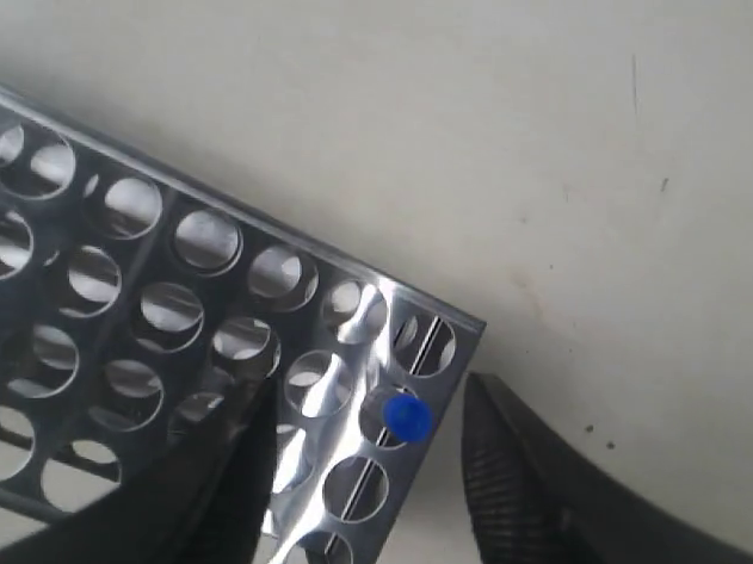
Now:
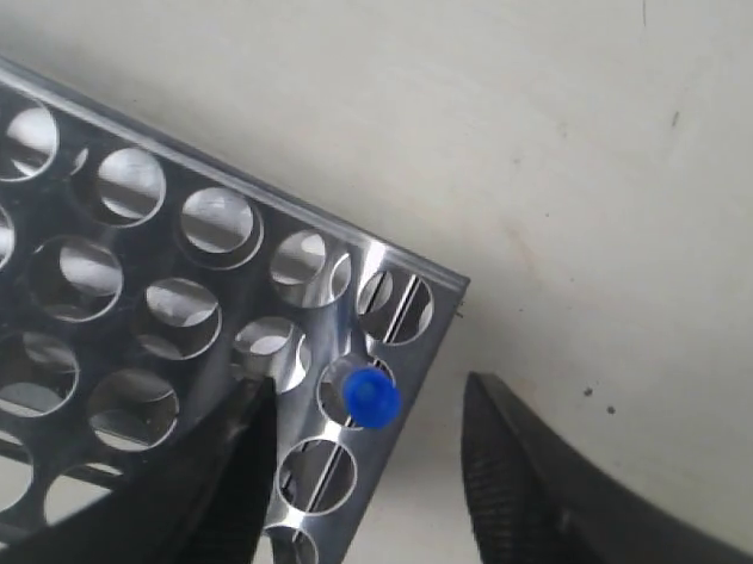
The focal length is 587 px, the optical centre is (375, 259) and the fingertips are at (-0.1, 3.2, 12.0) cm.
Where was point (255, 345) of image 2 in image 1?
[294, 378]
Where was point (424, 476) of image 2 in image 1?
[440, 504]
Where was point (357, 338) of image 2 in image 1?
[388, 370]
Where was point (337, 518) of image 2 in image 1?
[370, 526]
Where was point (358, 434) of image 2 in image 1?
[389, 453]
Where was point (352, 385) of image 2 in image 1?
[392, 408]
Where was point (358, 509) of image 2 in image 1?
[389, 518]
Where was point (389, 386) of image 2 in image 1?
[422, 408]
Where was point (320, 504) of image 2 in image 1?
[354, 513]
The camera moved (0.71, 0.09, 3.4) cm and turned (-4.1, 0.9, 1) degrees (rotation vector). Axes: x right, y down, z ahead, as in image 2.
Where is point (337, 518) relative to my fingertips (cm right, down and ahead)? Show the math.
In image 1: (370, 526)
Lens distortion: small
With the camera's turn undone = (370, 526) rotated by (4.1, -0.9, -1) degrees = (365, 477)
Disparity in y = 477 − 518 = -41 px
Pixels from centre = 477 − 259 = 218 px
Depth = (focal length × move down − pixels from centre × move ahead) ÷ disparity = (587 × 0.09 − 218 × 3.4) ÷ (-41) = (52.83 − 741.2) ÷ (-41) = -688.37 ÷ (-41) = 16.8 cm
Right of the camera = (x − centre x) × depth ÷ focal length = (337 − 375) × 16.8 ÷ 587 = -1.1 cm
Down from the camera = (y − centre y) × depth ÷ focal length = (518 − 259) × 16.8 ÷ 587 = 7.4 cm
Offset = (right, down, depth) − fingertips = (-1.1, 7.4, 16.8) − (-0.1, 3.2, 12.0) = (-1.0, 4.2, 4.8) cm
Would the fingertips close on that exact spot? no
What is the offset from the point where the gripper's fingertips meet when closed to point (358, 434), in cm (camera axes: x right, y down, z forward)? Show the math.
In image 1: (389, 453)
Lens distortion: small
With the camera's turn undone = (389, 453) rotated by (4.1, -0.9, -1) degrees = (383, 407)
Disparity in y = 407 − 434 = -27 px
Pixels from centre = 407 − 259 = 148 px
Depth = (focal length × move down − pixels from centre × move ahead) ÷ disparity = (587 × 0.09 − 148 × 3.4) ÷ (-27) = (52.83 − 503.2) ÷ (-27) = -450.37 ÷ (-27) = 16.7 cm
Right of the camera = (x − centre x) × depth ÷ focal length = (358 − 375) × 16.7 ÷ 587 = -0.5 cm
Down from the camera = (y − centre y) × depth ÷ focal length = (434 − 259) × 16.7 ÷ 587 = 5.0 cm
Offset = (right, down, depth) − fingertips = (-0.5, 5.0, 16.7) − (-0.1, 3.2, 12.0) = (-0.4, 1.8, 4.7) cm
Would the fingertips close on that exact spot? no
